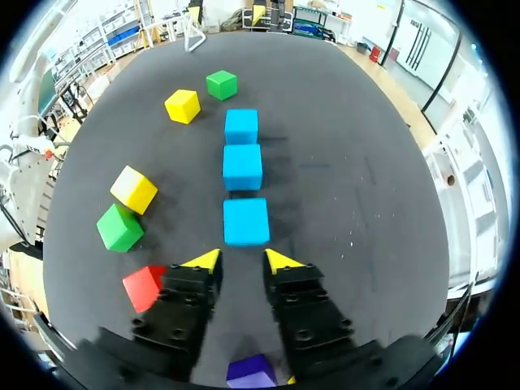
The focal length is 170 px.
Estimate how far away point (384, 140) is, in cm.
18.8
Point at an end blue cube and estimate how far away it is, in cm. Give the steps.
Location: (246, 222)
Endpoints: (246, 198), (246, 245)
Span in pixels = 245 − 198 = 47 px
Real span ≈ 3.2 cm
Distance = focal length × real span ÷ span in pixels = 170 × 3.2 ÷ 47 = 11.6 cm
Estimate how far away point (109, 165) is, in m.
0.168
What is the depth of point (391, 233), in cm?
13.4
